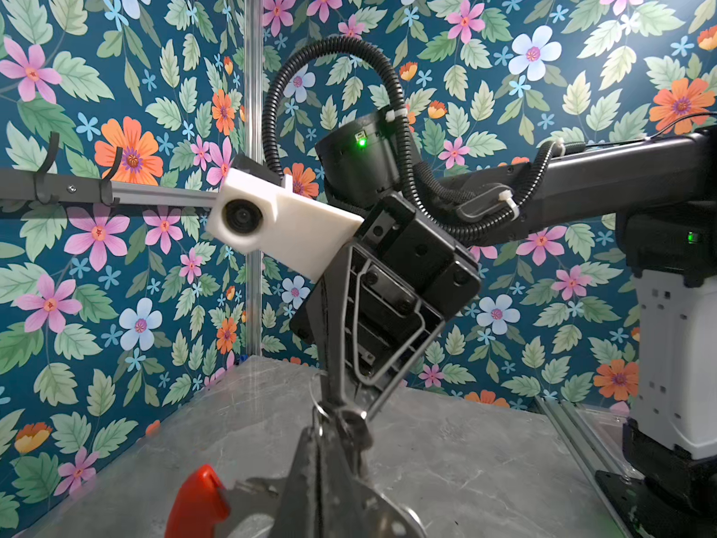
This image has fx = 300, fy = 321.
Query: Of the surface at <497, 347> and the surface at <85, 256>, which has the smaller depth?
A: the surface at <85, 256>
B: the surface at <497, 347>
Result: A
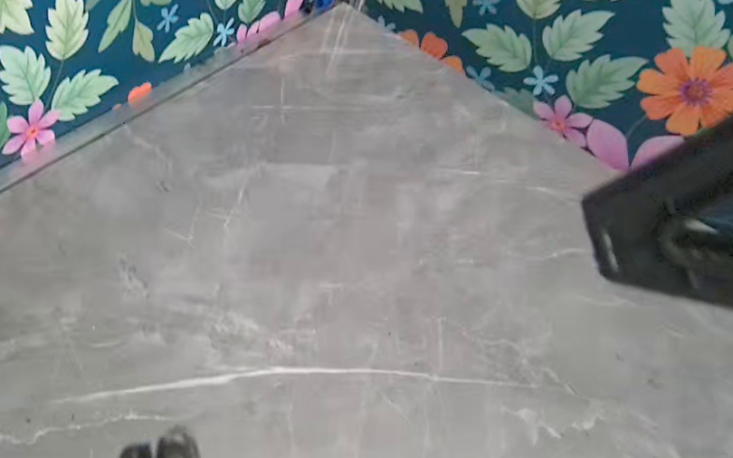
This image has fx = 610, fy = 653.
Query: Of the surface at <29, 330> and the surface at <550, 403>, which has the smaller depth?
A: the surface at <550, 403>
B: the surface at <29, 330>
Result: B
